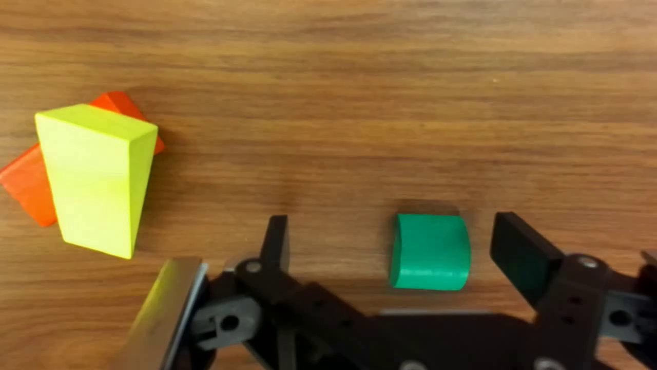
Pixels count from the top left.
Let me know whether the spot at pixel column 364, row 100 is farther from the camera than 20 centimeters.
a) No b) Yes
a
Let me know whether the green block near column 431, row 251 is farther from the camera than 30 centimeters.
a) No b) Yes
a
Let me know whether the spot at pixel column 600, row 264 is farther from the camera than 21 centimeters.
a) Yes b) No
b
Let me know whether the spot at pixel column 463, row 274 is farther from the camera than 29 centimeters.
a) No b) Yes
a
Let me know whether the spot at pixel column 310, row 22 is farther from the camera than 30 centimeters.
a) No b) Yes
a
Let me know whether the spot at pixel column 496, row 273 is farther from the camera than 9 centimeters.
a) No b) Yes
b
